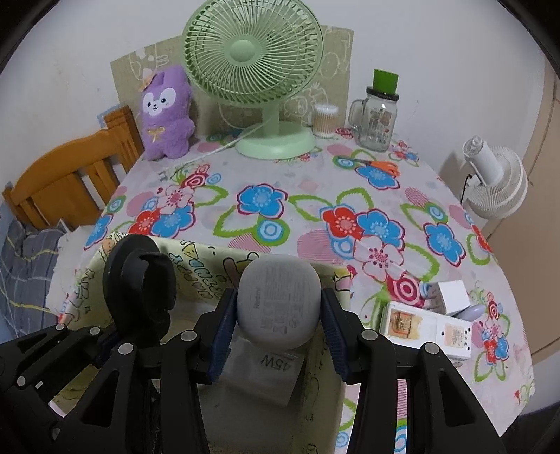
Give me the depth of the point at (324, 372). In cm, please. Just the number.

9.6

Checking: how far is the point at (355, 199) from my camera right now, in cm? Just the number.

31.5

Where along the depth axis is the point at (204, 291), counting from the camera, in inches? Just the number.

6.5

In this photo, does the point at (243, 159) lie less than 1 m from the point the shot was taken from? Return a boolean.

True

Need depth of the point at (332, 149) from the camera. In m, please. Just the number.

0.426

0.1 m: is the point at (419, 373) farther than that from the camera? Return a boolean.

False

